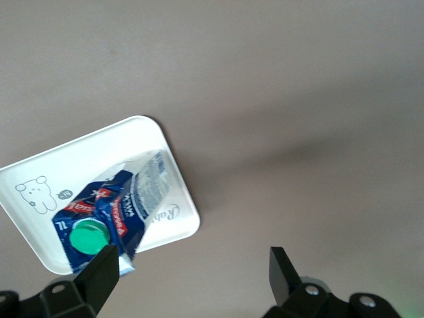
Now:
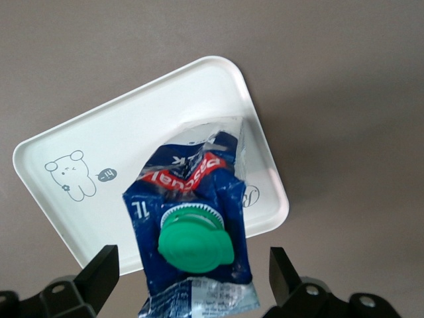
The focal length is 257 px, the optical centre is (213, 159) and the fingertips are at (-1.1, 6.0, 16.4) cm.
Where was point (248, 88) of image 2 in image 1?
[164, 134]
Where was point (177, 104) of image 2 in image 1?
[115, 145]
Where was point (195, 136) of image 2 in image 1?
[110, 174]
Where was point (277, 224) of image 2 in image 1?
[193, 231]
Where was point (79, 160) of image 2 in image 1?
[43, 183]
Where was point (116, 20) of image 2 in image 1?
[71, 86]
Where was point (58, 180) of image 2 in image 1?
[26, 198]
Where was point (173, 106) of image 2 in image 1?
[112, 146]
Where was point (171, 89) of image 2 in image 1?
[110, 135]
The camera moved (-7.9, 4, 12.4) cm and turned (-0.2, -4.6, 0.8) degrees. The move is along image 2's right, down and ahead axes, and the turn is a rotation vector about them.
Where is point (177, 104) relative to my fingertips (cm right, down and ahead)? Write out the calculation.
Same point in image 1: (115, 145)
Lens distortion: small
Without the rotation = (115, 145) rotated by (0.2, 4.6, -0.8) degrees = (138, 146)
Disparity in y = 146 - 104 = 42 px
Pixels from centre = 146 - 159 = -13 px
Depth = (focal length · move down - pixels from centre · move ahead) / disparity = (257 · 4 - (-13) · 12.4) / 42 = (1028 - (-161.2)) / 42 = 1189.2 / 42 = 28.3 cm
Right of the camera = (x - centre x) · depth / focal length = (177 - 213) · 28.3 / 257 = -4.0 cm
Down from the camera = (y - centre y) · depth / focal length = (104 - 159) · 28.3 / 257 = -6.1 cm
Offset = (right, down, depth) - fingertips = (-4.0, -6.1, 28.3) - (-1.1, 6.0, 16.4) = (-2.9, -12.1, 11.9) cm
Between the fingers? no
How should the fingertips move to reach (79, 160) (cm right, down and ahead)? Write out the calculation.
Same point in image 1: (43, 183)
Lens distortion: small
Without the rotation = (43, 183) rotated by (0.2, 4.6, -0.8) degrees = (72, 183)
Disparity in y = 183 - 160 = 23 px
Pixels from centre = 183 - 159 = 24 px
Depth = (focal length · move down - pixels from centre · move ahead) / disparity = (257 · 4 - 24 · 12.4) / 23 = (1028 - 297.6) / 23 = 730.4 / 23 = 31.8 cm
Right of the camera = (x - centre x) · depth / focal length = (79 - 213) · 31.8 / 257 = -16.6 cm
Down from the camera = (y - centre y) · depth / focal length = (160 - 159) · 31.8 / 257 = 0.1 cm
Offset = (right, down, depth) - fingertips = (-16.6, 0.1, 31.8) - (-1.1, 6.0, 16.4) = (-15.5, -5.9, 15.4) cm
Between the fingers? no
